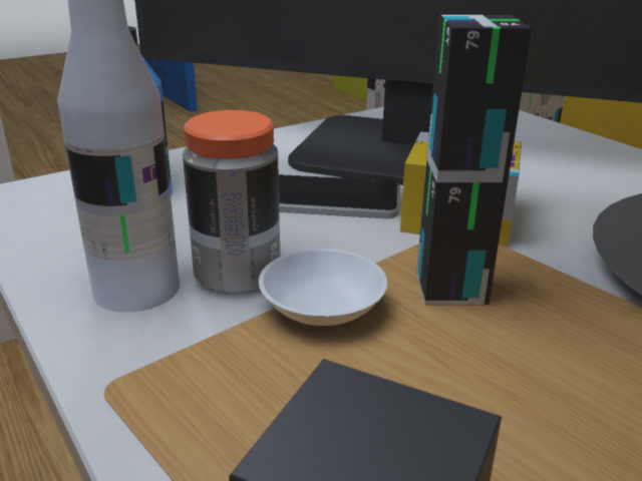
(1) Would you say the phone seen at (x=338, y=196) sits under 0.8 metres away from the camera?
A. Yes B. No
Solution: A
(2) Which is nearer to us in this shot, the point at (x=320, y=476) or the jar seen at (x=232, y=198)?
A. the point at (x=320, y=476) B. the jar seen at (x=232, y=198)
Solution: A
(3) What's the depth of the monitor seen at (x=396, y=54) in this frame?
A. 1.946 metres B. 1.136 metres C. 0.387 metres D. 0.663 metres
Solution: D
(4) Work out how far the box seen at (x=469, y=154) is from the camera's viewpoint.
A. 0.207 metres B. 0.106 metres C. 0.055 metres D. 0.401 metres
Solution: D
